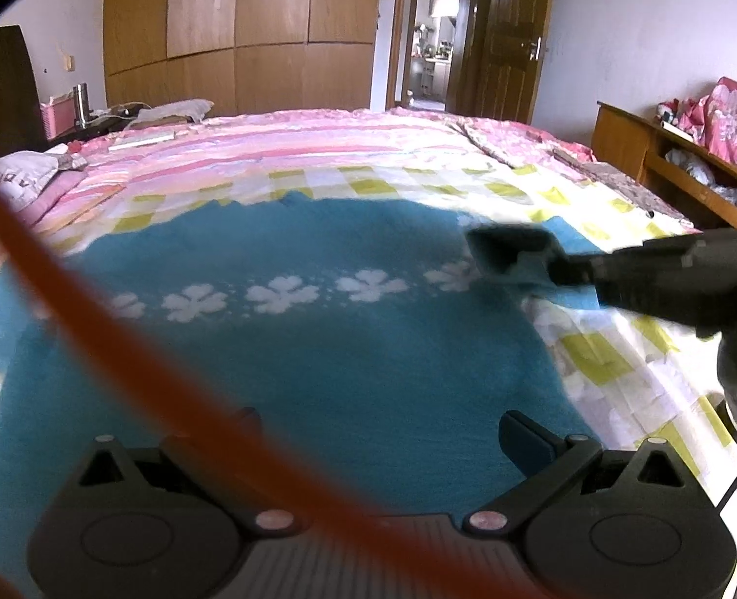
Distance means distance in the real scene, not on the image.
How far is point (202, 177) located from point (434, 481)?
0.580 m

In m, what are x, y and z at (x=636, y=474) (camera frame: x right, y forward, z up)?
(0.062, 0.060, -0.039)

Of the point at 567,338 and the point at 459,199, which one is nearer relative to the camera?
the point at 567,338

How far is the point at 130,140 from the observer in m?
0.848

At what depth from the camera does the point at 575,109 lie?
1.808m

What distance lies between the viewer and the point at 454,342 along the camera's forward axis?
0.797ft

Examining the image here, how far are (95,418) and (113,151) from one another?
0.956 m

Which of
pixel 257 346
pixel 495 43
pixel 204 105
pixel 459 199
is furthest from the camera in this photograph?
pixel 495 43

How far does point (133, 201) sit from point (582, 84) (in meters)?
2.413

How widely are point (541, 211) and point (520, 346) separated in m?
0.306

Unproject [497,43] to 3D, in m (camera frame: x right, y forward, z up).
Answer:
(0.972, 2.183, 2.020)

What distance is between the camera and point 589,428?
193 millimetres

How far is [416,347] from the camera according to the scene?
23.8 centimetres

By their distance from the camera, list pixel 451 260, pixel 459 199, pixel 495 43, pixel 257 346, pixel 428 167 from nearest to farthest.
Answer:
pixel 257 346 < pixel 451 260 < pixel 459 199 < pixel 428 167 < pixel 495 43

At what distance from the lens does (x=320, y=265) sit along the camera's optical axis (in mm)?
307

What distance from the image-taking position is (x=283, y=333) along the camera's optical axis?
242 millimetres

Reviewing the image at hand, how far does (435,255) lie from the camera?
321 millimetres

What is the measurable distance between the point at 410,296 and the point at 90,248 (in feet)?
1.096

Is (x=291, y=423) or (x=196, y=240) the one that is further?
(x=196, y=240)

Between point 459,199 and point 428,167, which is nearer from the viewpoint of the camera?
point 459,199

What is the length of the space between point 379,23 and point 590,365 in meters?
2.398

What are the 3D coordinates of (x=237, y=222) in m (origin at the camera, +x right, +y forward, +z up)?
(-0.137, 0.359, 0.082)

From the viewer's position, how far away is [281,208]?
0.388 m
